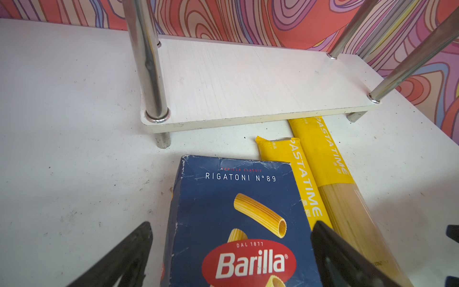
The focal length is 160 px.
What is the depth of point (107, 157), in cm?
23.1
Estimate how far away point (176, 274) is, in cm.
12.6
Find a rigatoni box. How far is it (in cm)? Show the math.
Pixel: (236, 210)
Opposite edges: (168, 220), (308, 220)
Apparent span = 308 - 168 = 140 px
Actual span ≈ 14.7 cm
Distance = focal length × actual span / apparent span = 160 × 14.7 / 140 = 16.8 cm
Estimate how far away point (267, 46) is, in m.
0.59
